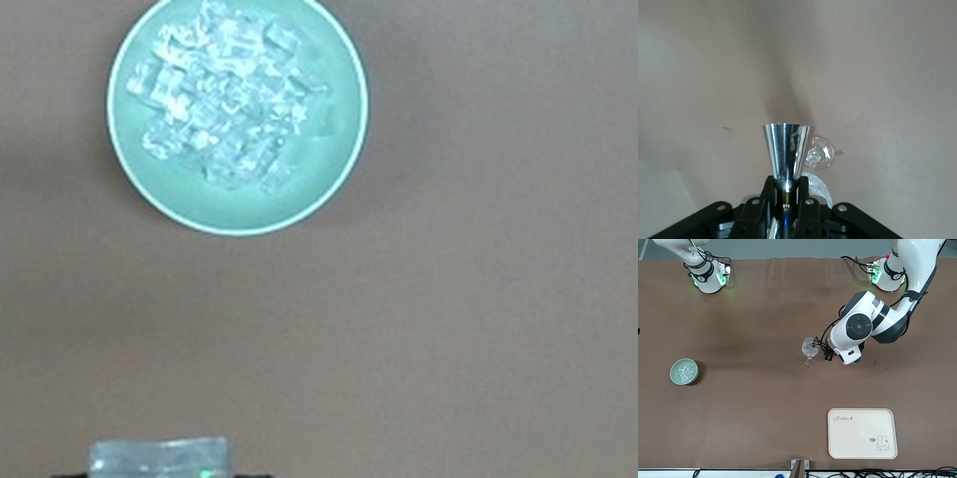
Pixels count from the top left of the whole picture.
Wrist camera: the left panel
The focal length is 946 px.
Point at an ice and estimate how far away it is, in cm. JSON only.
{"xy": [227, 91], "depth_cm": 51.1}
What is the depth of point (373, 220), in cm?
55.1
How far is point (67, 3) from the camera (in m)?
0.535
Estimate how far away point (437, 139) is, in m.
0.541
